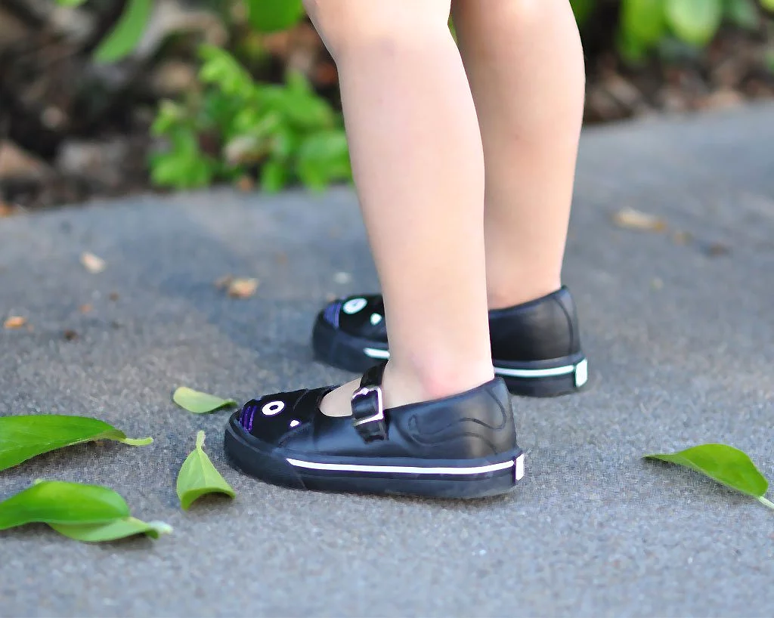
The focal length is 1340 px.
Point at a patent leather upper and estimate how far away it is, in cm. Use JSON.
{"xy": [405, 427], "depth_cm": 68.1}
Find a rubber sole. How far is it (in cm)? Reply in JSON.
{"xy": [373, 470], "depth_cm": 69.0}
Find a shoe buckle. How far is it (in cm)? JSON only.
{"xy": [369, 413], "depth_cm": 68.4}
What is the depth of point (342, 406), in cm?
71.0
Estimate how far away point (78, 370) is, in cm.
84.7
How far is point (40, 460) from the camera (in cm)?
71.8
